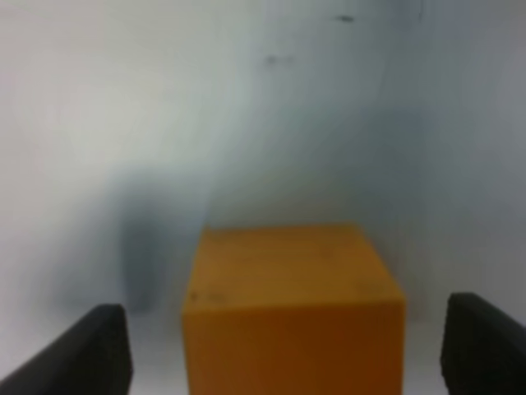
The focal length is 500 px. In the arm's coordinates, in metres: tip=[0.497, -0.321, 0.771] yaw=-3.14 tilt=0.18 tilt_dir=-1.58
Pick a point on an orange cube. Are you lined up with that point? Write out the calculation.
Orange cube: pixel (293, 297)
Going straight down, the gripper lands at: (275, 323)
Offset right in the picture ≈ 0.001 m
Offset up in the picture ≈ 0.018 m
Picture right, in the arm's axes = (cos(yaw), sin(yaw)) = (cos(-3.14), sin(-3.14)) = (-1.000, -0.002)
Picture up, in the arm's axes = (-sin(yaw), cos(yaw)) = (0.002, -1.000)
Move = offset right * picture right + offset up * picture up = 0.001 * (-1.000, -0.002) + 0.018 * (0.002, -1.000) = (-0.001, -0.018) m
Goal = tip + move = (0.497, -0.321) + (-0.001, -0.018) = (0.496, -0.339) m
Length of the move = sqrt((-0.001)^2 + (-0.018)^2) = 0.018 m
Lined up (within 0.02 m)? 0.018 < 0.02, so yes
